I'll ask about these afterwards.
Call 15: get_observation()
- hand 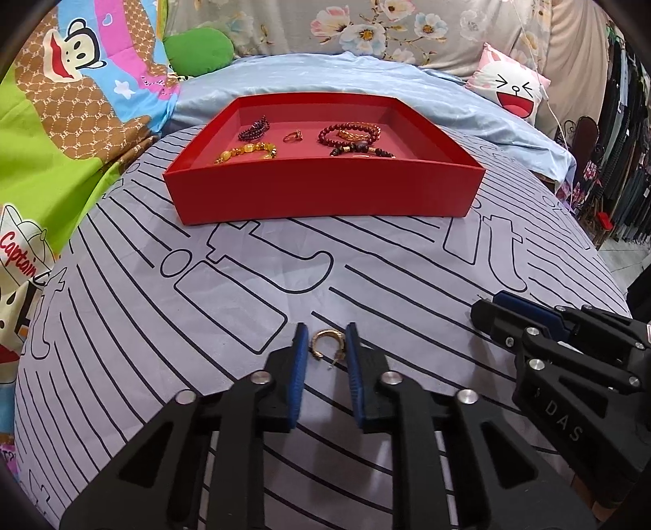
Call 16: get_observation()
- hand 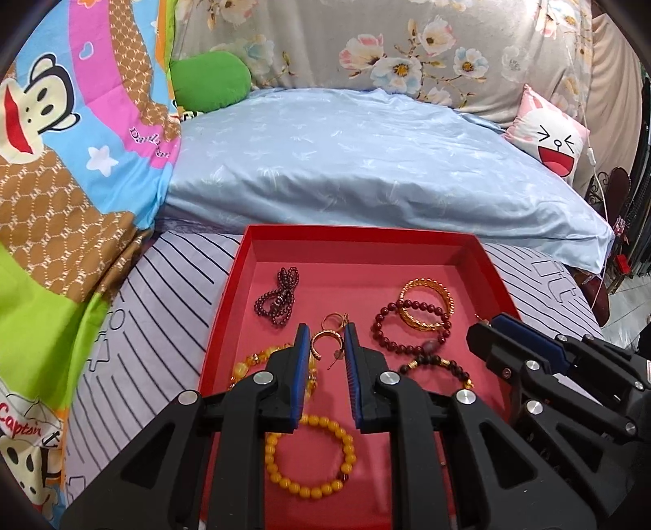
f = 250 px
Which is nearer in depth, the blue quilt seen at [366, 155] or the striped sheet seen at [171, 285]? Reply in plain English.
It looks like the striped sheet is nearer.
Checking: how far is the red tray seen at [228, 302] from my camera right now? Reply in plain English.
17.9 cm, roughly.
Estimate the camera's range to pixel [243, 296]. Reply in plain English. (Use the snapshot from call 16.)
Looks like 21.4 cm.
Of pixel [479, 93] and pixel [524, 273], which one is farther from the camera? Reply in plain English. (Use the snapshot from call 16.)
Farther: pixel [479, 93]
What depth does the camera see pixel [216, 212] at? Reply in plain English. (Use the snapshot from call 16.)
About 35.5 cm.
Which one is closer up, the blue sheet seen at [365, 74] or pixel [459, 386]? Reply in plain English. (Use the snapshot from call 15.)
Should be pixel [459, 386].
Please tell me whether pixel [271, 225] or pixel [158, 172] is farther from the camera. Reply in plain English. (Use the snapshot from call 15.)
That's pixel [158, 172].
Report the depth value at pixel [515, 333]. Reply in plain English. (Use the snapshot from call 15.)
It's 9.4 cm away.
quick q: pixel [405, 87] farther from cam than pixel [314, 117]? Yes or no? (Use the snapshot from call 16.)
yes
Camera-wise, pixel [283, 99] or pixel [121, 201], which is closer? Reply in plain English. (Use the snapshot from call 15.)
Pixel [121, 201] is closer.
